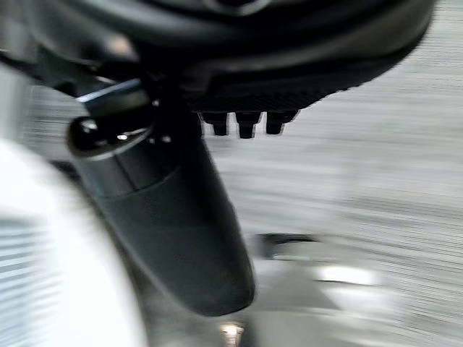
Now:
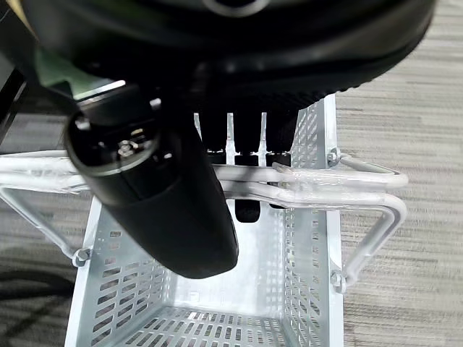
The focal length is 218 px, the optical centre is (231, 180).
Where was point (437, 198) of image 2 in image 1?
out of view
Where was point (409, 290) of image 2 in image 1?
out of view
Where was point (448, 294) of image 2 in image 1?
out of view
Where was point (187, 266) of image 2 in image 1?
on the gripper
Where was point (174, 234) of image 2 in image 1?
on the gripper
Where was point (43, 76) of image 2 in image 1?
on the gripper
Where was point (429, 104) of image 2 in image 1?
out of view
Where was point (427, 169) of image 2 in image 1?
out of view
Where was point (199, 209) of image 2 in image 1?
on the gripper
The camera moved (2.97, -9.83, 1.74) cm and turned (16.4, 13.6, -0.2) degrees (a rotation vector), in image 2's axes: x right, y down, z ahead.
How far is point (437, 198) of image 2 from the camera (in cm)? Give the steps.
Match in image 1: out of view, so can't triangulate
Depth by eye ≈ 63.6 cm
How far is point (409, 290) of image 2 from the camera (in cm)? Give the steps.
Match in image 1: out of view, so can't triangulate
Depth by eye ≈ 55.6 cm
